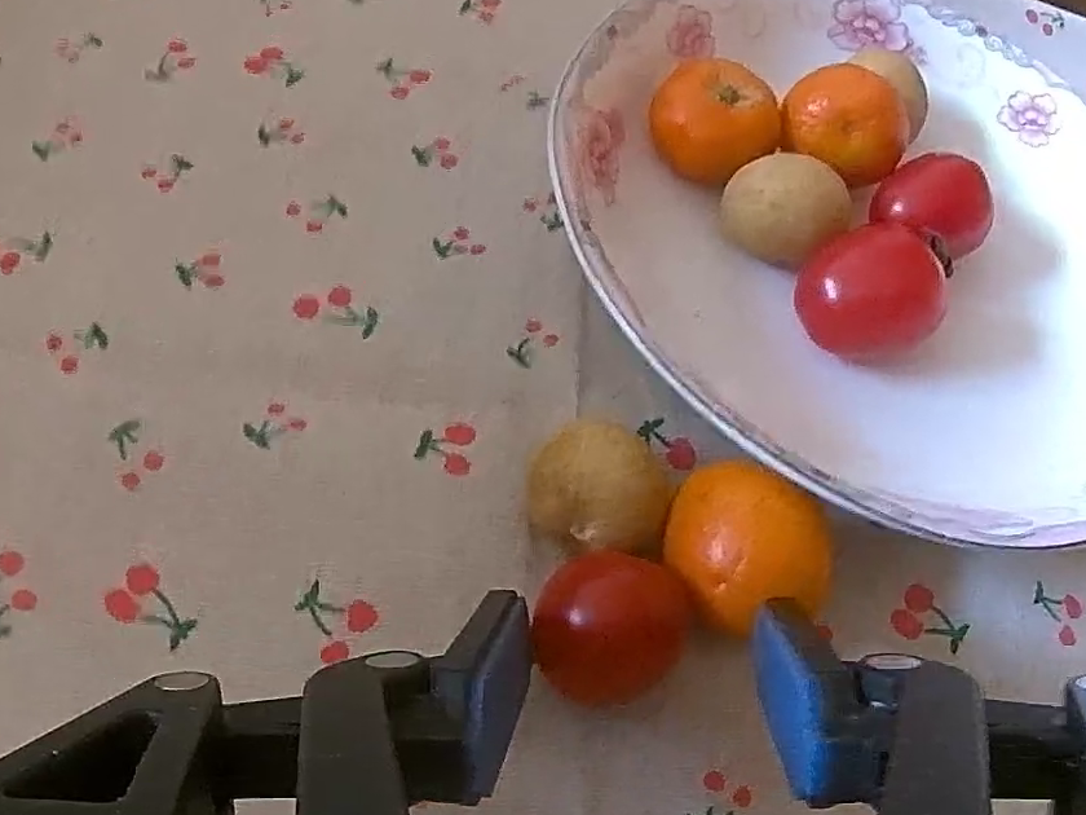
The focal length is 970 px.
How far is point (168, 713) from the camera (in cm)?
8.5
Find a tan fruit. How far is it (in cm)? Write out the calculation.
Position in the image: (596, 488)
Edge pixels: (527, 481), (674, 493)
Size in pixels = sqrt((674 - 527)^2 + (493 - 481)^2) = 147 px
True size: about 2.8 cm
Depth = focal length * true size / size in pixels = 970 * 2.8 / 147 = 18.5 cm
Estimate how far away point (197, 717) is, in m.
0.09
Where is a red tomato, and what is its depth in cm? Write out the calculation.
Position in the image: (610, 625)
Edge pixels: (571, 702), (644, 556)
Size in pixels = sqrt((644 - 571)^2 + (702 - 556)^2) = 163 px
True size: about 2.9 cm
Depth = focal length * true size / size in pixels = 970 * 2.9 / 163 = 17.3 cm
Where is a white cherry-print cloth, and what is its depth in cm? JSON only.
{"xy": [71, 295], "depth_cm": 18.7}
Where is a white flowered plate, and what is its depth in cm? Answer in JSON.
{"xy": [1080, 426], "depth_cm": 23.0}
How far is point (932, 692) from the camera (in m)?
0.09
